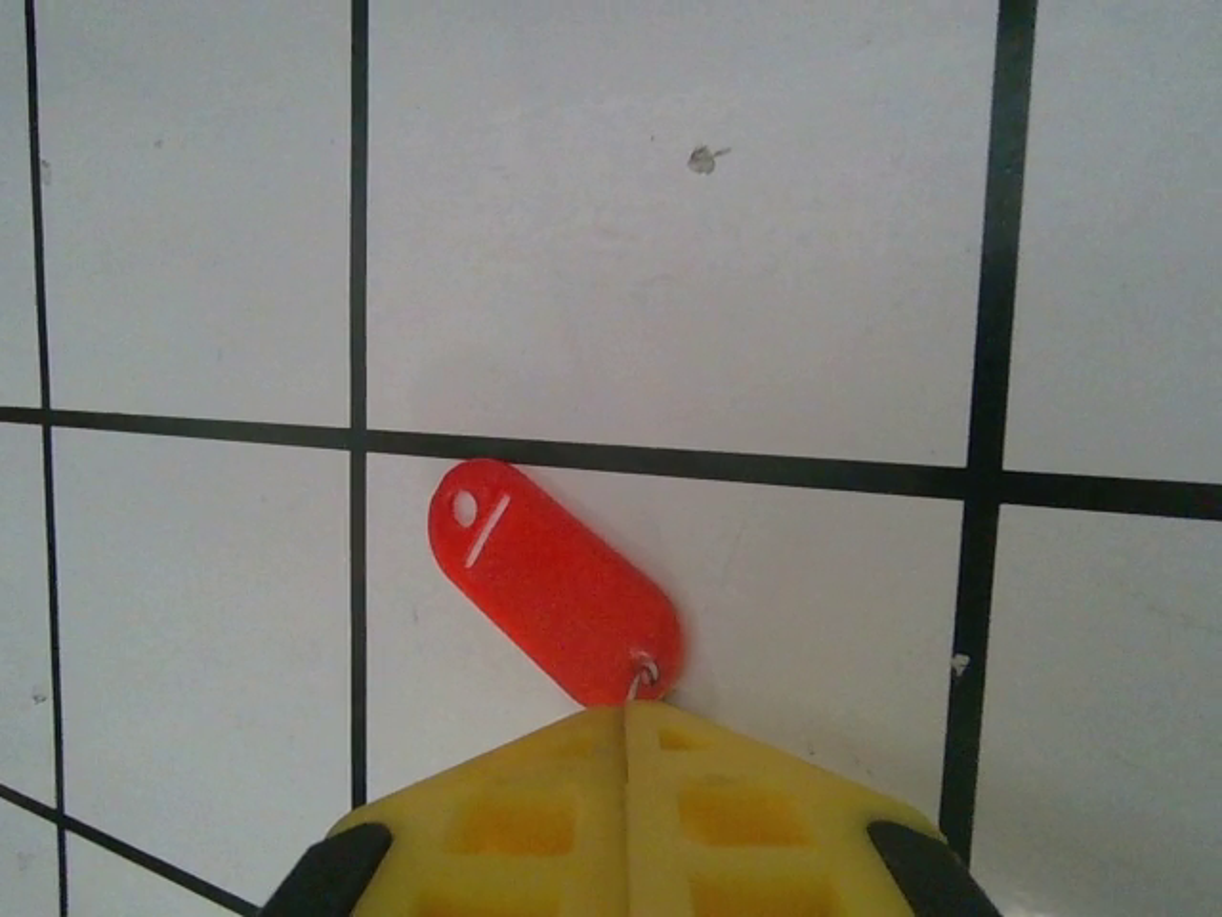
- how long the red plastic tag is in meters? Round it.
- 0.05 m
